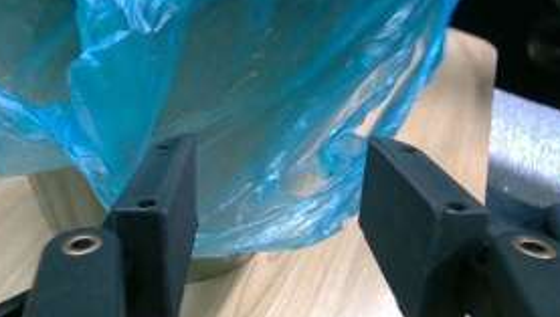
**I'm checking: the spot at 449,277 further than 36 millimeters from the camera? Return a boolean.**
true

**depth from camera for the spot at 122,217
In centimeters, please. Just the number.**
7

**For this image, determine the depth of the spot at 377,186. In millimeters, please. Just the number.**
104

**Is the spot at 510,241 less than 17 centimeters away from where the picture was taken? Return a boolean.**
true

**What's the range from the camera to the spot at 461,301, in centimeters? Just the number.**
8

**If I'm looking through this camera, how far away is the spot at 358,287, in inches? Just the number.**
11

